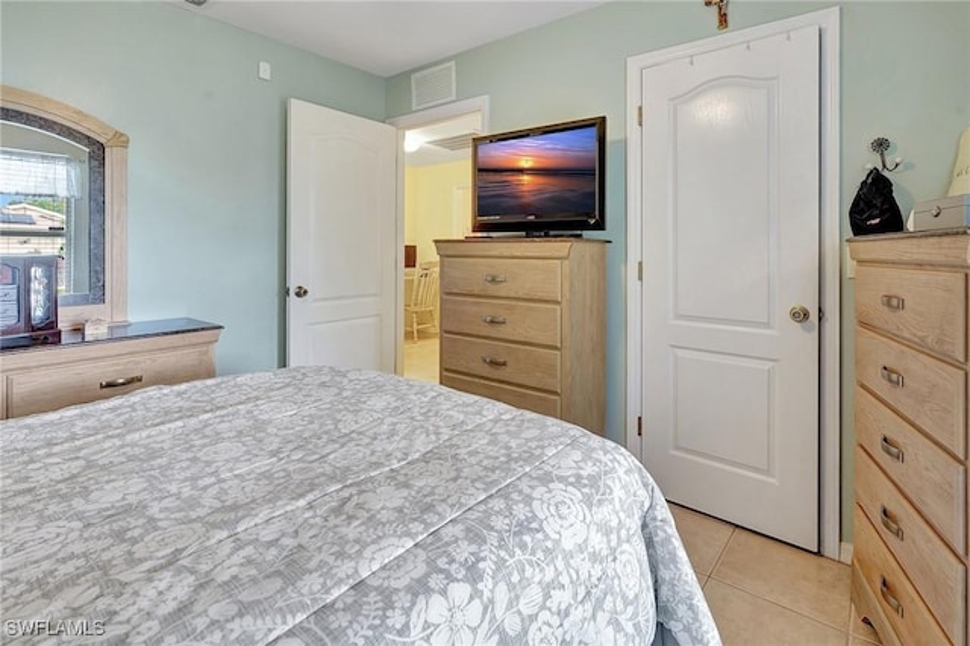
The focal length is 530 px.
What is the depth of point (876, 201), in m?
1.871
